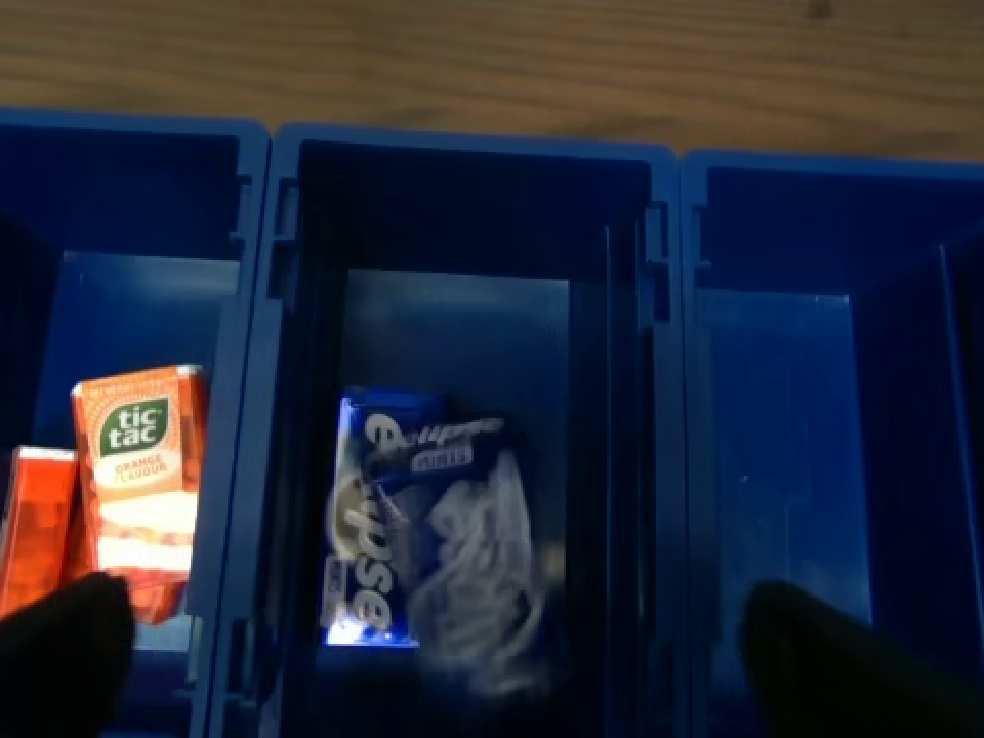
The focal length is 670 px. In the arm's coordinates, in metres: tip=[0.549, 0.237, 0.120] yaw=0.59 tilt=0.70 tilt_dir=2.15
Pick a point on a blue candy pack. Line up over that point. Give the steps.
Blue candy pack: at (408, 536)
Spot straight below the gripper: (440, 549)
Offset right in the image ≈ -0.010 m
Offset up in the image ≈ 0.003 m
Image right, in the arm's axes = (cos(yaw), sin(yaw)) = (cos(0.59), sin(0.59)) = (0.831, 0.556)
Image up, in the arm's axes = (-sin(yaw), cos(yaw)) = (-0.556, 0.831)
Move = offset right · image right + offset up · image up = -0.010 · (0.831, 0.556) + 0.003 · (-0.556, 0.831) = (-0.010, -0.003) m
Goal = tip + move = (0.549, 0.237) + (-0.010, -0.003) = (0.539, 0.234) m
Length of the move = √((-0.010)² + (-0.003)²) = 0.010 m
Already lined up (within 0.02 m)? 0.010 < 0.02, so yes
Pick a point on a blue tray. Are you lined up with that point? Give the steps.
Blue tray: at (267, 308)
Spot straight below the gripper: (440, 549)
Offset right in the image ≈ -0.042 m
Offset up in the image ≈ 0.054 m
Image right, in the arm's axes = (cos(yaw), sin(yaw)) = (cos(0.59), sin(0.59)) = (0.831, 0.556)
Image up, in the arm's axes = (-sin(yaw), cos(yaw)) = (-0.556, 0.831)
Move = offset right · image right + offset up · image up = -0.042 · (0.831, 0.556) + 0.054 · (-0.556, 0.831) = (-0.065, 0.022) m
Goal = tip + move = (0.549, 0.237) + (-0.065, 0.022) = (0.484, 0.259) m
Length of the move = √((-0.065)² + 0.022²) = 0.069 m
Lined up (within 0.02 m)? 0.069 ≥ 0.02, so no
